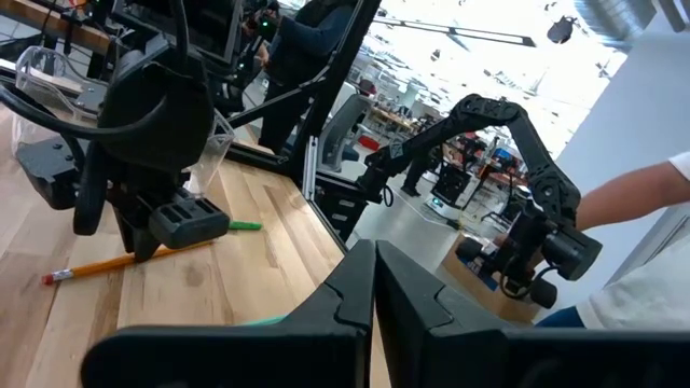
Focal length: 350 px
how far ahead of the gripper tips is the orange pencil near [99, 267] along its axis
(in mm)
about 182 millimeters
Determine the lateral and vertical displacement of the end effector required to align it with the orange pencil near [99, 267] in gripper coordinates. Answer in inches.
left 9.5 inches; down 4.6 inches
